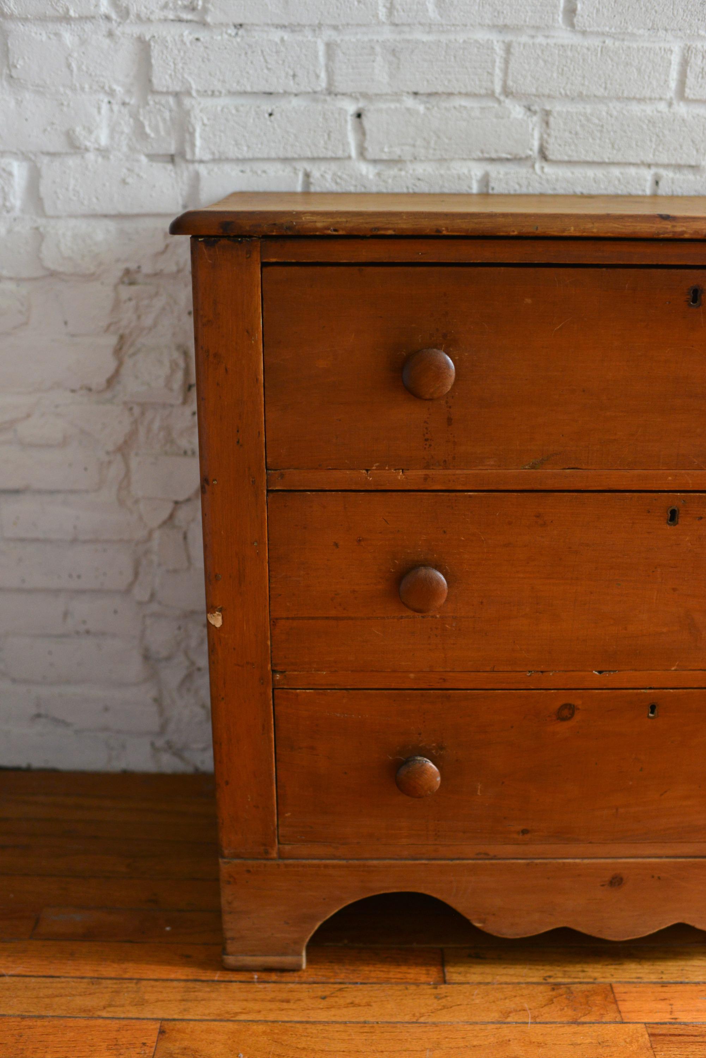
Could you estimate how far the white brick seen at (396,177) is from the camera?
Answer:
Roughly 4.9 feet
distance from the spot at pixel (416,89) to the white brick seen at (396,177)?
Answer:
Roughly 0.3 feet
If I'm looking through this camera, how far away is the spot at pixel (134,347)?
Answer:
Roughly 5.1 feet
